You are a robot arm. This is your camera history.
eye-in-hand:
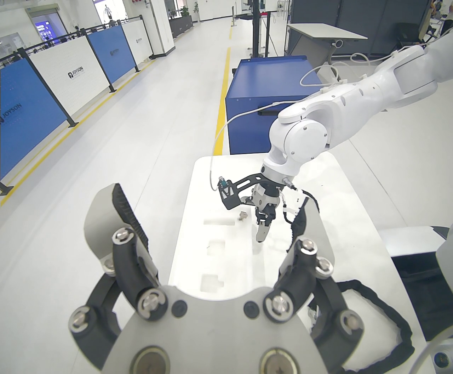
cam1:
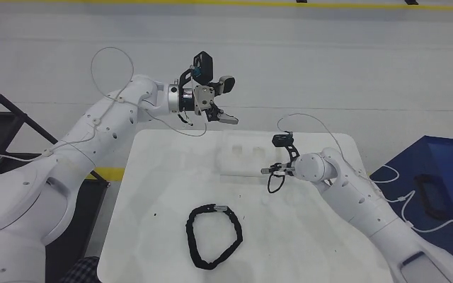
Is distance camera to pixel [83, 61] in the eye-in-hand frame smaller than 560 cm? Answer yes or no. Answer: yes
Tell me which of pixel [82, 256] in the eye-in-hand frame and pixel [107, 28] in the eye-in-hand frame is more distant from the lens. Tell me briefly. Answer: Farther: pixel [107, 28] in the eye-in-hand frame
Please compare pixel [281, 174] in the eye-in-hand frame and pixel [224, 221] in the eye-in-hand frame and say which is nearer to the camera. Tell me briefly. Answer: pixel [281, 174] in the eye-in-hand frame
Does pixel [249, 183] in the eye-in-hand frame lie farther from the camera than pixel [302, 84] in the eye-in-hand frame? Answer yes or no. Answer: no
